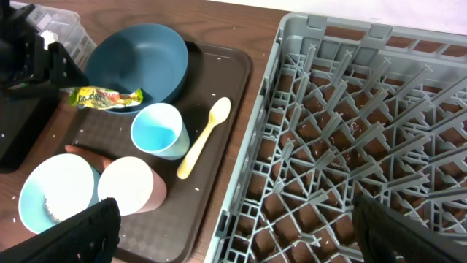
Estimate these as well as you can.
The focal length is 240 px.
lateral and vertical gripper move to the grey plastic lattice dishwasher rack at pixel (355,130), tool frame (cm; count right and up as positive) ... [20.4, -9.1]
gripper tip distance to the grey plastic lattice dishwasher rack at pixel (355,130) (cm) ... 36.2
